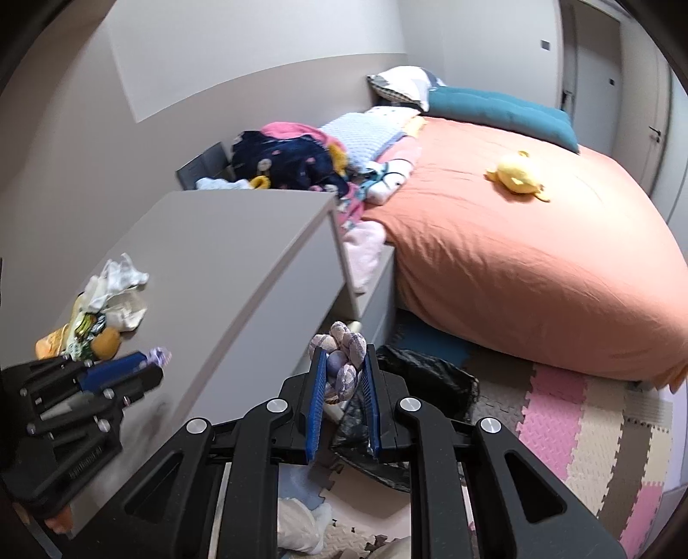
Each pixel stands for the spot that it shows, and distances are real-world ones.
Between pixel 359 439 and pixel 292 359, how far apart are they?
445mm

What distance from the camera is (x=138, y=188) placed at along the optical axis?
46.4 centimetres

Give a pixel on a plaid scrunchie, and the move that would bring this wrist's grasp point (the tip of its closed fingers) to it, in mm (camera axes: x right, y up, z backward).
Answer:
[342, 357], offset (-2, 6, 12)

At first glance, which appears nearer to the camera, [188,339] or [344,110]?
[188,339]

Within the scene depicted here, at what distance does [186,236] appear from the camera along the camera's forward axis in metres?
0.368

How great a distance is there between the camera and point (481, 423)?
0.064m

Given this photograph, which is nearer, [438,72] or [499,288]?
[499,288]

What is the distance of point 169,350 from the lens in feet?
0.753

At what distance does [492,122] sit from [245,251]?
1750mm

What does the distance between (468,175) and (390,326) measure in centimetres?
65.8

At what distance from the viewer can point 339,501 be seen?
65.5 cm

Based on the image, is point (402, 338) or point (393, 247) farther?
point (402, 338)

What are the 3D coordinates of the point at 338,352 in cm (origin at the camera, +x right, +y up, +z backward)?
(-0.3, -2.9, -11.9)

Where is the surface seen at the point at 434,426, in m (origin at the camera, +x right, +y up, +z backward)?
(0.026, -0.040, -0.066)

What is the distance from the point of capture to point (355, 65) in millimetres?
1120

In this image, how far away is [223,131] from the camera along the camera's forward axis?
2.065 feet

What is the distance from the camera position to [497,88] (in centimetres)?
165.6

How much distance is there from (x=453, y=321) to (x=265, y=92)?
1027 mm
